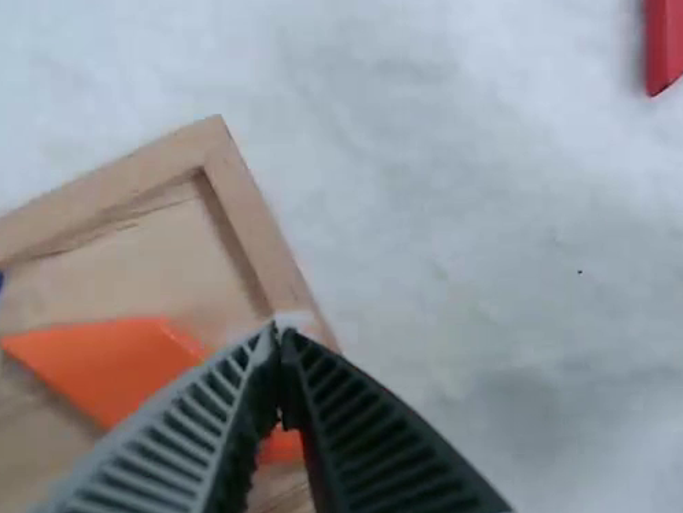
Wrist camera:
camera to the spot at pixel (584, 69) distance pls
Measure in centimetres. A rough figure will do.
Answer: approx. 18 centimeters
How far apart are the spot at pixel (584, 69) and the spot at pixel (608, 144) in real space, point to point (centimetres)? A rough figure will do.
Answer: approx. 2 centimeters
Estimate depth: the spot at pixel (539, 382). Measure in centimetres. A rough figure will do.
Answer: approx. 17 centimeters
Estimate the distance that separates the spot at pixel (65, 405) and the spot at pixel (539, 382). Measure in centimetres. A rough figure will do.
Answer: approx. 12 centimeters
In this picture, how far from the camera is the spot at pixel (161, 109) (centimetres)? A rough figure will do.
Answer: approx. 16 centimeters
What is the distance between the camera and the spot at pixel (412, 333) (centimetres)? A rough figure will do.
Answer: approx. 17 centimeters
